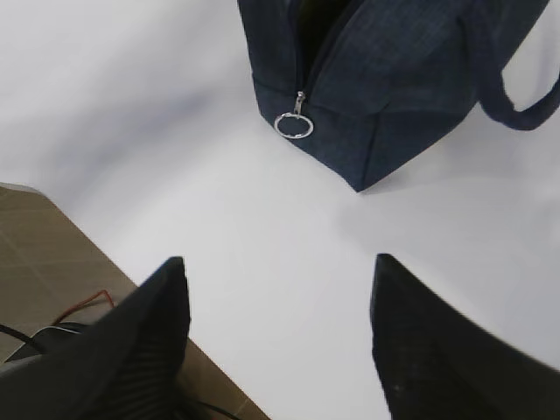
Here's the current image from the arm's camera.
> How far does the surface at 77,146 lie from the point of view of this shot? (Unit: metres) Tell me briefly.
The distance from the camera to the surface at 77,146 is 0.40 metres.
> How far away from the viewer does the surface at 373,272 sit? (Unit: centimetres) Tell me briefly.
The distance between the lens and the surface at 373,272 is 11 centimetres.
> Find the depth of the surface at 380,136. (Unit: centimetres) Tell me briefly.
The camera sees the surface at 380,136 at a depth of 31 centimetres.
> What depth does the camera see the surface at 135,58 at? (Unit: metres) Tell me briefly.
The camera is separated from the surface at 135,58 by 0.44 metres.
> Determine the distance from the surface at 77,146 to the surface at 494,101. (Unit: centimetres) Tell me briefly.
Straight-line distance, the surface at 77,146 to the surface at 494,101: 35 centimetres.
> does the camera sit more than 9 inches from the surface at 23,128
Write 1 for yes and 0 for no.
1
